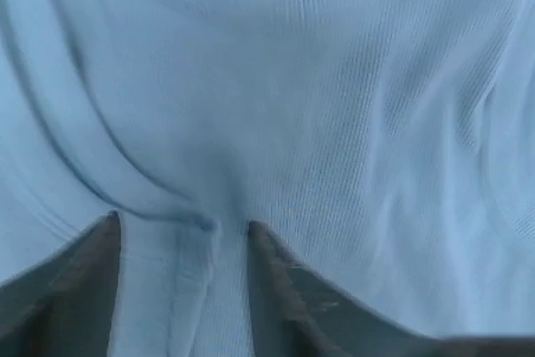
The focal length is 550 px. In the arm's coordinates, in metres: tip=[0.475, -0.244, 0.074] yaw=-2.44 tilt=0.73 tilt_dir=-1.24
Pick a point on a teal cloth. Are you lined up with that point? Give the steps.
Teal cloth: at (356, 106)
Where the gripper would land if it went straight down: (144, 183)
Offset right in the picture ~ 0.086 m
Offset up in the picture ~ 0.027 m
Picture right, in the arm's axes = (cos(yaw), sin(yaw)) = (cos(-2.44), sin(-2.44)) = (-0.764, -0.645)
Picture up, in the arm's axes = (-sin(yaw), cos(yaw)) = (0.645, -0.764)
Move = offset right * picture right + offset up * picture up = 0.086 * (-0.764, -0.645) + 0.027 * (0.645, -0.764) = (-0.048, -0.076) m
Target = tip + move = (0.475, -0.244) + (-0.048, -0.076) = (0.427, -0.320) m
Distance to move = sqrt((-0.048)**2 + (-0.076)**2) = 0.090 m
Lined up (within 0.02 m)? 0.090 >= 0.02, so no
